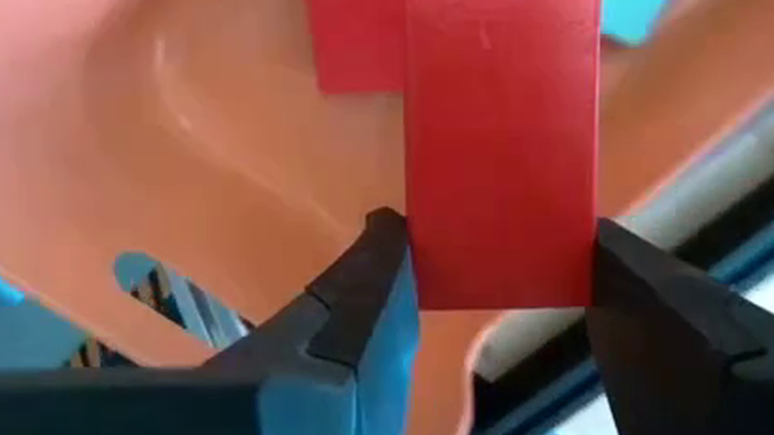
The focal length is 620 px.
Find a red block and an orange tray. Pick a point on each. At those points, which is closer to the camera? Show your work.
Red block: at (502, 103), depth ≈ 9.2 cm
Orange tray: at (112, 171), depth ≈ 16.8 cm
Compare the depths: 9.2 < 16.8
Closer: red block
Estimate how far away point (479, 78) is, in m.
0.092
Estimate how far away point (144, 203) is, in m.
0.172
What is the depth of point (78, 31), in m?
0.147
